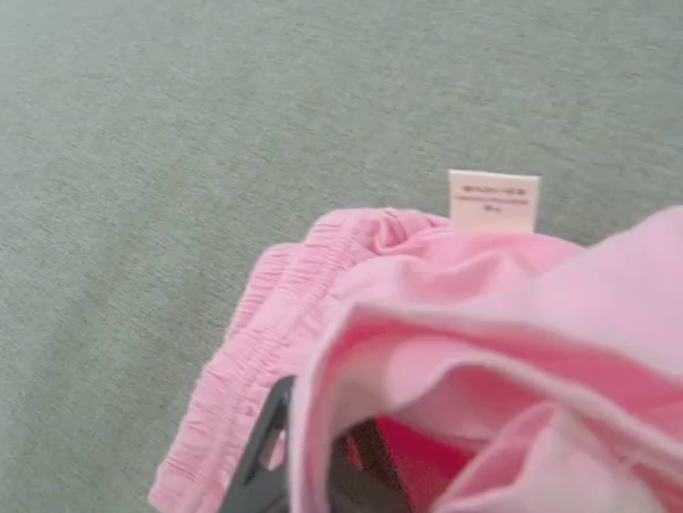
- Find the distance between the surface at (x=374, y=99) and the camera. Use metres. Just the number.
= 0.272
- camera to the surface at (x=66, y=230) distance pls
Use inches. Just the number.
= 12.1
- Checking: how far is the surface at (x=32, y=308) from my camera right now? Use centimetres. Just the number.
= 29.6
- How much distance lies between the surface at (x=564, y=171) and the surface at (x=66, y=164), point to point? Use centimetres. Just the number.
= 26.3
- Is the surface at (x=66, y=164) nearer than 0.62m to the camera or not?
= Yes
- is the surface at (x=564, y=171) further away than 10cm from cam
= Yes
